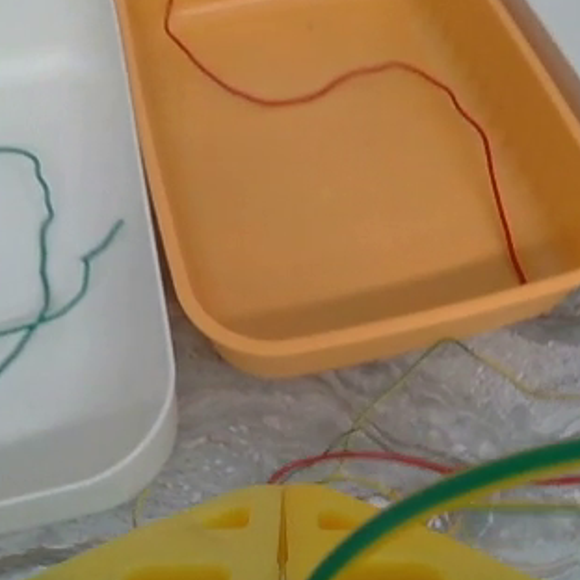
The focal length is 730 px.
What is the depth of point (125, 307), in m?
0.436
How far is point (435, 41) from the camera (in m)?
0.546
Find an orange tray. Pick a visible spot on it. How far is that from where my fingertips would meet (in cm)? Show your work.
Where the fingertips would meet: at (281, 526), depth ≈ 9.3 cm
Orange tray: at (333, 237), depth ≈ 46.4 cm
Ahead = object depth − fingertip depth = 46.4 − 9.3 = 37.1 cm
Right of the fingertips ≈ 3.8 cm
Down from the fingertips ≈ -4.5 cm
Total distance = √(ahead² + right² + down²) = √(37.1² + 3.8² + (-4.5)²) = 37.6 cm
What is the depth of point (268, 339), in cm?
42.6
